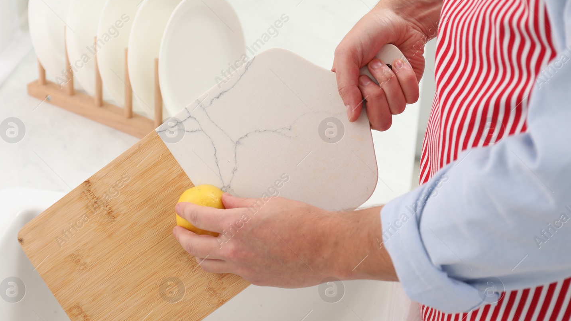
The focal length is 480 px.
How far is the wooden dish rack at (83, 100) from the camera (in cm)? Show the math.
Endpoints: (38, 60), (162, 108)
Real size ≈ 33.4 cm
Size in the image = √((162 - 38)² + (108 - 60)²) = 133 px
Distance = focal length · real size / size in the image = 480 · 33.4 / 133 = 120.5 cm
